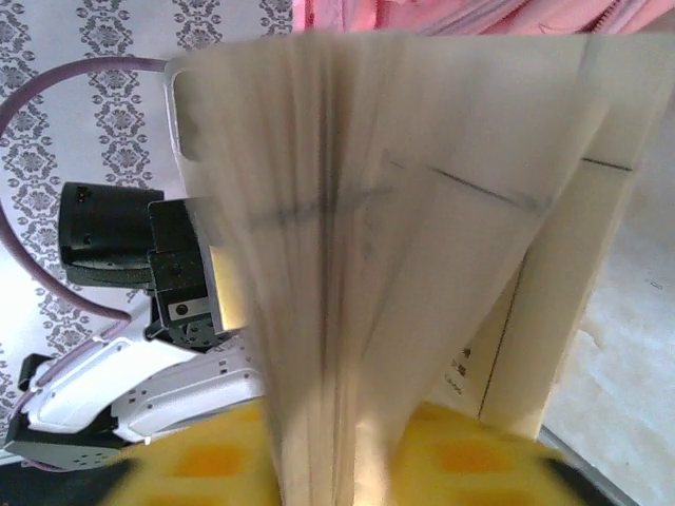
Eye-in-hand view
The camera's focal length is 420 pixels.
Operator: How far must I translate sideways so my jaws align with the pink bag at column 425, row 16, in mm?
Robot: right 47
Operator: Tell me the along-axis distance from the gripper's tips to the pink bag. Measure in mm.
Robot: 185
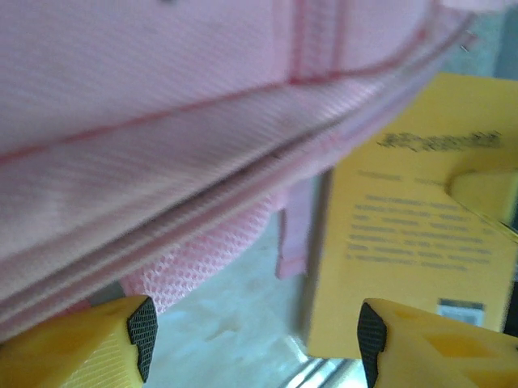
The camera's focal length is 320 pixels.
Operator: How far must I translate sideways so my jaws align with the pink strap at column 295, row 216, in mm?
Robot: right 26
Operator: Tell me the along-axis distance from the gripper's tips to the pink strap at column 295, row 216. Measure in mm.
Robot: 117
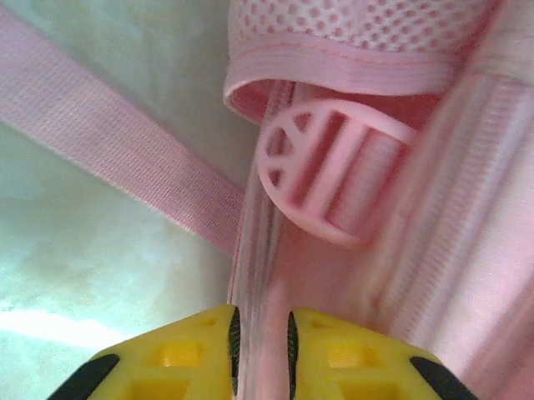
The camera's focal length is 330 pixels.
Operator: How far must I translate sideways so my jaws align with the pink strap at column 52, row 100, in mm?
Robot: left 64
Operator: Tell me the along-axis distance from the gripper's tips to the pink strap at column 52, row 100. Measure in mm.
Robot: 32
